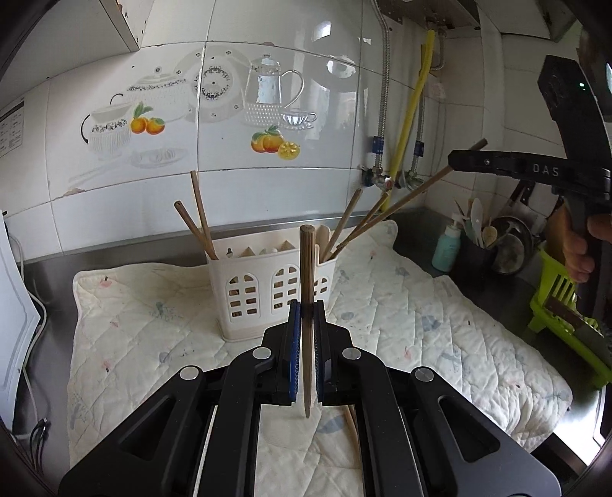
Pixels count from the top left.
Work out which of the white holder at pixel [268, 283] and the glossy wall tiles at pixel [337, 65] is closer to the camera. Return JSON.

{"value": "white holder"}

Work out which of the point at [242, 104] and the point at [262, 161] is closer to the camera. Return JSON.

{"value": "point at [242, 104]"}

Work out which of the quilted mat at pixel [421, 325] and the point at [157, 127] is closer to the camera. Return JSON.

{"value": "point at [157, 127]"}

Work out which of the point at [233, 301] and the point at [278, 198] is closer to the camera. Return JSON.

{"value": "point at [233, 301]"}

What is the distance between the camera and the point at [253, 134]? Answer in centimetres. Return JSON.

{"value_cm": 39.3}

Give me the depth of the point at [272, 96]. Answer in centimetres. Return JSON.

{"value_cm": 37.3}

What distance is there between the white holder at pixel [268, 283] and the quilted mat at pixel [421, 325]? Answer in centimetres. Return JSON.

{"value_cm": 28.5}

